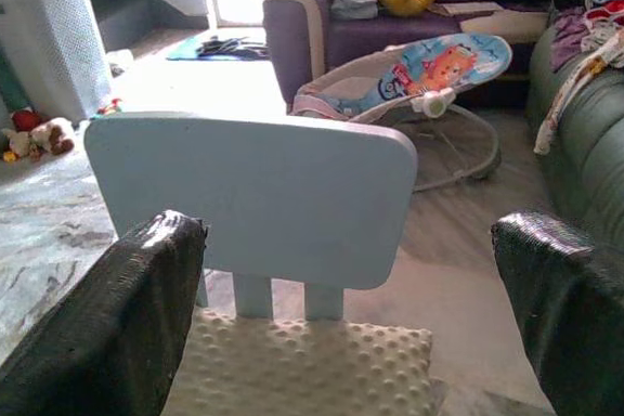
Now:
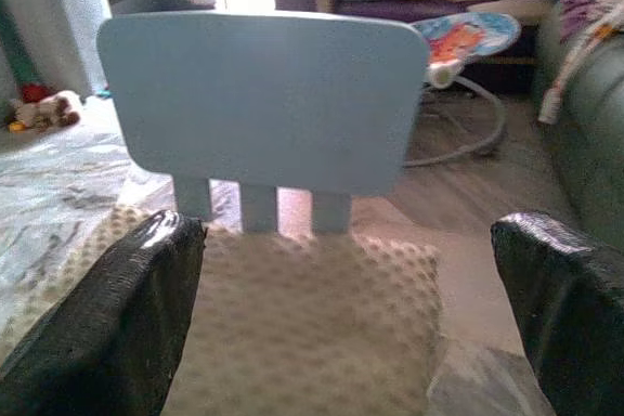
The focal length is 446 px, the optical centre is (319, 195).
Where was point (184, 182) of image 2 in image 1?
hidden
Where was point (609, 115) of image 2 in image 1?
[602, 158]
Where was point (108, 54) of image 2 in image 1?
[96, 152]
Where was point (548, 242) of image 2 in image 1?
on the gripper
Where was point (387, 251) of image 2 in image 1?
[380, 344]
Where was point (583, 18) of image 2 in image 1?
[576, 49]
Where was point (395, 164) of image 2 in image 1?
[387, 261]
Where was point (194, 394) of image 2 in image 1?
out of view
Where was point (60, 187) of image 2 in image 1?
[55, 223]
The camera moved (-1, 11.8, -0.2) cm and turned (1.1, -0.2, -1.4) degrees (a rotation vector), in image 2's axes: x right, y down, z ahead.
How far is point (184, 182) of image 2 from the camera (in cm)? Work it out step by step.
Match in image 1: hidden, so can't triangulate
Depth ≈ 57.2 cm
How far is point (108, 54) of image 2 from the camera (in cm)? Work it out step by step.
Match in image 1: (96, 152)
Lens distortion: small
Corrected for the turn = (96, 152) rotated by (-1.1, 0.2, 1.4) degrees = (99, 155)
Shift in y = 155 - 54 = 101 px
Pixels from centre = 155 - 195 = -40 px
Depth = (focal length * move down - pixels from centre * move ahead) / shift = (446 * 11.8 - (-40) * (-0.2)) / 101 = (5262.8 - 8) / 101 = 5254.8 / 101 = 52.0 cm
